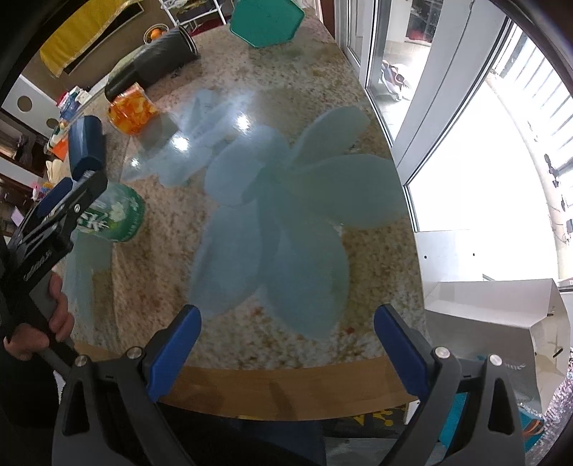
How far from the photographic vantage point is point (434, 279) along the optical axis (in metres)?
0.369

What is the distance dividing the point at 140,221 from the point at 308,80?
0.255m

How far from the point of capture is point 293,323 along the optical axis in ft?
0.558

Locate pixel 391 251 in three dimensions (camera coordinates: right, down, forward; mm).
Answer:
(84, 6, 168)

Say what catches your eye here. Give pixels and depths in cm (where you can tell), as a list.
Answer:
- cup (118, 215): 17.1 cm
- open white cardboard box (494, 315)

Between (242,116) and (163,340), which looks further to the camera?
(242,116)

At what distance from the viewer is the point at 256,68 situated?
227mm

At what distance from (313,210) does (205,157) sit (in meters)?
0.129

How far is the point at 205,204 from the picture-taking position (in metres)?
0.199

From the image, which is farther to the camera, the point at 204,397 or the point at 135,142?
the point at 135,142

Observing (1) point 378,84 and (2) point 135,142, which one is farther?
(1) point 378,84

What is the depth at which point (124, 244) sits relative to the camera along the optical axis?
0.210 meters

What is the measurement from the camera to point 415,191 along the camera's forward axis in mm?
784

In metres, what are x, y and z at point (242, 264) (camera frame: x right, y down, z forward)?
(-0.039, 0.017, 0.184)

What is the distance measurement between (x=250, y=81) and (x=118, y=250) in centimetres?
27.0

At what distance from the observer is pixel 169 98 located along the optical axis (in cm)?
24.5

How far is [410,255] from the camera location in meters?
0.165

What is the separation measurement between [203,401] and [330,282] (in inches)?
6.89
